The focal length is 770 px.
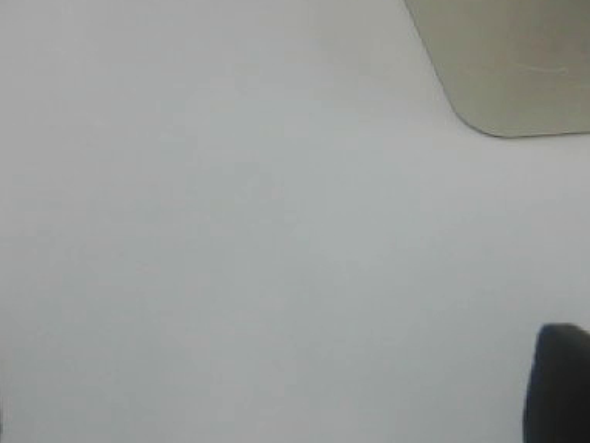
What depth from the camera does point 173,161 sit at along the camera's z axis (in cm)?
44.9

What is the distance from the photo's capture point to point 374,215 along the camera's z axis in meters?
0.436

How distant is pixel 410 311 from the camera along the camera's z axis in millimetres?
402

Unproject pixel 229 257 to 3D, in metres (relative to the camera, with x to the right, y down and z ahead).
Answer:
(-0.035, 0.019, 0.412)

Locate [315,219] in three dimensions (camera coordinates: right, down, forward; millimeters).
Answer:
(12, -1, 430)

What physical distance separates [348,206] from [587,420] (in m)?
0.335

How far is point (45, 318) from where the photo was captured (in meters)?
0.384

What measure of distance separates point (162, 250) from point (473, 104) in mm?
203

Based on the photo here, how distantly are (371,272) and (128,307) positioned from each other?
128mm

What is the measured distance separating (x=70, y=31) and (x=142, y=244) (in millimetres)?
181

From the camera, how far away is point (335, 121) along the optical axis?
476 mm

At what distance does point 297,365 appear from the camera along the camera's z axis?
0.378 metres

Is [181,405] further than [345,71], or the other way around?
[345,71]

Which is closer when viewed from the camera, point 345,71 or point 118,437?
point 118,437

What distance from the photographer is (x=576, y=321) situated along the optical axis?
407 mm

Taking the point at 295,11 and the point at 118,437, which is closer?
the point at 118,437

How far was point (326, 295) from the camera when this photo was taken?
1.322ft

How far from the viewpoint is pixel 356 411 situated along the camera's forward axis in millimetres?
368

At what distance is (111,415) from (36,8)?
0.299m

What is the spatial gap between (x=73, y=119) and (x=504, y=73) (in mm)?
252

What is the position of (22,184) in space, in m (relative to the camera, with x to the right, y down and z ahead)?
(-0.154, -0.021, 0.430)
